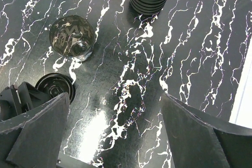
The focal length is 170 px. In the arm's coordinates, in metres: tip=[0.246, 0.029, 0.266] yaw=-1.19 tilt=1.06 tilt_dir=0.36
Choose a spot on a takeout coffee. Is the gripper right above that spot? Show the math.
Takeout coffee: pixel (57, 86)
Spot straight below the gripper: (111, 103)
Gap right in the picture ≈ -0.130 m
Gap up in the picture ≈ 0.041 m
Picture right, in the arm's axes = (cos(yaw), sin(yaw)) = (cos(-1.19), sin(-1.19)) = (0.372, -0.928)
Picture up, in the arm's axes = (-sin(yaw), cos(yaw)) = (0.928, 0.372)
Move = gap right * picture right + gap up * picture up = -0.130 * (0.372, -0.928) + 0.041 * (0.928, 0.372) = (-0.010, 0.136) m
Goal = tip + move = (0.246, 0.029) + (-0.010, 0.136) = (0.236, 0.165) m
Length of the move = sqrt((-0.010)^2 + 0.136^2) = 0.136 m
Lined up (within 0.02 m)? 0.136 >= 0.02, so no
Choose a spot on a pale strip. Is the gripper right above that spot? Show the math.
Pale strip: pixel (243, 99)
Spot straight below the gripper: (111, 103)
Gap right in the picture ≈ 0.326 m
Gap up in the picture ≈ 0.009 m
Picture right, in the arm's axes = (cos(yaw), sin(yaw)) = (cos(-1.19), sin(-1.19)) = (0.372, -0.928)
Picture up, in the arm's axes = (-sin(yaw), cos(yaw)) = (0.928, 0.372)
Move = gap right * picture right + gap up * picture up = 0.326 * (0.372, -0.928) + 0.009 * (0.928, 0.372) = (0.130, -0.299) m
Goal = tip + move = (0.246, 0.029) + (0.130, -0.299) = (0.376, -0.270) m
Length of the move = sqrt(0.130^2 + (-0.299)^2) = 0.326 m
Lined up (within 0.02 m)? 0.326 >= 0.02, so no
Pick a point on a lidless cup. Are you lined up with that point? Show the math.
Lidless cup: pixel (72, 38)
Spot straight below the gripper: (111, 103)
Gap right in the picture ≈ -0.099 m
Gap up in the picture ≈ 0.162 m
Picture right, in the arm's axes = (cos(yaw), sin(yaw)) = (cos(-1.19), sin(-1.19)) = (0.372, -0.928)
Picture up, in the arm's axes = (-sin(yaw), cos(yaw)) = (0.928, 0.372)
Move = gap right * picture right + gap up * picture up = -0.099 * (0.372, -0.928) + 0.162 * (0.928, 0.372) = (0.114, 0.152) m
Goal = tip + move = (0.246, 0.029) + (0.114, 0.152) = (0.360, 0.181) m
Length of the move = sqrt(0.114^2 + 0.152^2) = 0.190 m
Lined up (within 0.02 m)? 0.190 >= 0.02, so no
